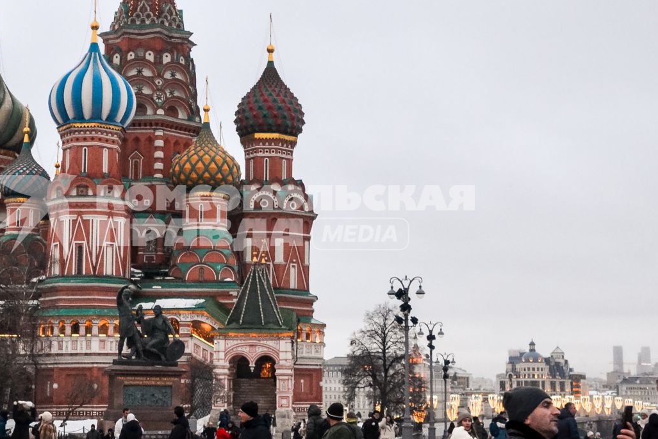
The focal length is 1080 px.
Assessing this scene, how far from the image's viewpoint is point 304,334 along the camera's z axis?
6880cm

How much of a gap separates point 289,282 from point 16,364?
85.9 ft

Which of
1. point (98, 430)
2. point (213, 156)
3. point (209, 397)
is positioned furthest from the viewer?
point (213, 156)

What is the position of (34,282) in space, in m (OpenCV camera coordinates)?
(-15.90, 3.44, 57.41)

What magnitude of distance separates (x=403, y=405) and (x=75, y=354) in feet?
80.5

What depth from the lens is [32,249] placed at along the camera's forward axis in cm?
6504

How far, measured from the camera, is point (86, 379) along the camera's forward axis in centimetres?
5793

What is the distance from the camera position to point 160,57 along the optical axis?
242 feet

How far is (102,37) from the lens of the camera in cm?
7445

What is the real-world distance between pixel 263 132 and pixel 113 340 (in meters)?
19.7

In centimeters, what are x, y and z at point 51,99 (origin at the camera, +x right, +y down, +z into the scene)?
(-1653, -720, 6335)

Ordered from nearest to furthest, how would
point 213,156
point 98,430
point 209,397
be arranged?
point 98,430 → point 209,397 → point 213,156

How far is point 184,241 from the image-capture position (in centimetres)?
6640

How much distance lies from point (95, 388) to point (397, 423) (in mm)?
18443

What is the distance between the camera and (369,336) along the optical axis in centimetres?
7737

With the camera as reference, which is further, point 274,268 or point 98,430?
point 274,268

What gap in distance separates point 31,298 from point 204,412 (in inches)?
439

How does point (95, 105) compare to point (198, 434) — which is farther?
point (95, 105)

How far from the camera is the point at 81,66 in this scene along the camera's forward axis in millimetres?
63078

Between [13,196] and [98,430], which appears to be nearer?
[98,430]

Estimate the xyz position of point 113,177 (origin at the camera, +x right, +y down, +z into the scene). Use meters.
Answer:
(-12.59, -2.44, 62.50)

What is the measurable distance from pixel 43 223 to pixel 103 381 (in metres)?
14.1

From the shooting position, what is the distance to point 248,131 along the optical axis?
72.4 meters
